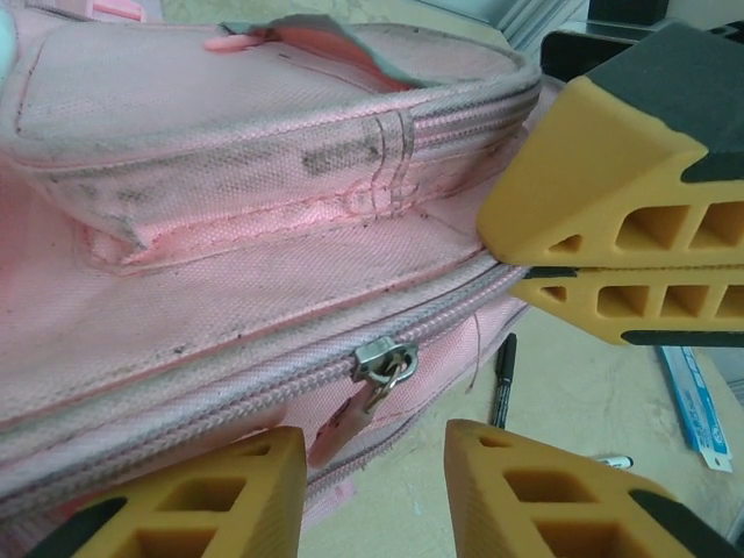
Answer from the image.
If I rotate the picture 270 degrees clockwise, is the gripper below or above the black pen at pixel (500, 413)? below
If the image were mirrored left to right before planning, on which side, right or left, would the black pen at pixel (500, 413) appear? left
